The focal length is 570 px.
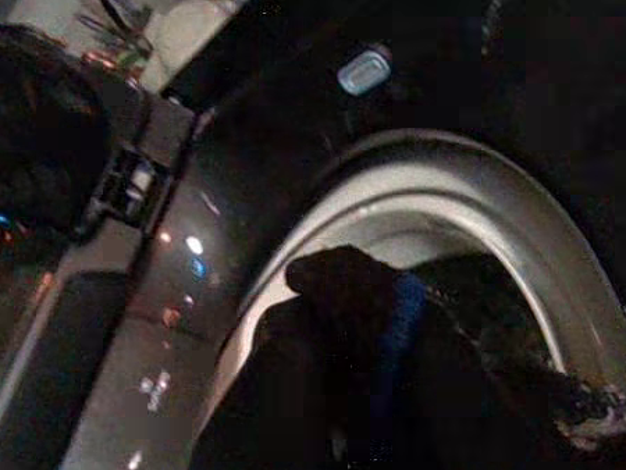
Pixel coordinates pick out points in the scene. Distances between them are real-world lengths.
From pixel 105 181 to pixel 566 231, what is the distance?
0.36 meters

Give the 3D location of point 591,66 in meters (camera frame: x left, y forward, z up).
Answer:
(-0.122, 0.252, 0.074)

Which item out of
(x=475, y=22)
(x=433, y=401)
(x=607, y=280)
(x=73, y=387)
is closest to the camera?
(x=433, y=401)

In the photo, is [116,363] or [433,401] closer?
[433,401]

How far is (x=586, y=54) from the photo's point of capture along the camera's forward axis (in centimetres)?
25.3

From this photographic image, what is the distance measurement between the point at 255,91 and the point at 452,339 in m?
0.43

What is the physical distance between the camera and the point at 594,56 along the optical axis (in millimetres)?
250

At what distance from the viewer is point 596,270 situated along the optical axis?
256 millimetres

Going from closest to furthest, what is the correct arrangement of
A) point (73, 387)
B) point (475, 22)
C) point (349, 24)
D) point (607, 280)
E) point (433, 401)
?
1. point (433, 401)
2. point (607, 280)
3. point (475, 22)
4. point (349, 24)
5. point (73, 387)

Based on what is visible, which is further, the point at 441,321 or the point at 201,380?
the point at 201,380

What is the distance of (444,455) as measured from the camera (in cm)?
6.2

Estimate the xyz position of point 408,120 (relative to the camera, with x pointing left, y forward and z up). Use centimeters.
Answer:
(-6.2, 37.5, 7.5)

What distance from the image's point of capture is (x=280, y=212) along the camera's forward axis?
498mm

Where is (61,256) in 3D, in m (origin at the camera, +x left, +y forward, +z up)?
(0.224, 0.501, -0.019)

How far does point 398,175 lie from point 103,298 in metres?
0.27

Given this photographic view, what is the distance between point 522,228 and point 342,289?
0.789 ft

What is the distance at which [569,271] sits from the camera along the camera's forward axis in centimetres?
27.1

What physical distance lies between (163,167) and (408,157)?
0.726ft

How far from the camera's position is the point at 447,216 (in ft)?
1.15

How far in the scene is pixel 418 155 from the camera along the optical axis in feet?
1.22

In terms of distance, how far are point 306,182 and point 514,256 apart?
21.4 centimetres

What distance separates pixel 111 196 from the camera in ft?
1.58

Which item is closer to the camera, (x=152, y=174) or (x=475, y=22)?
(x=475, y=22)
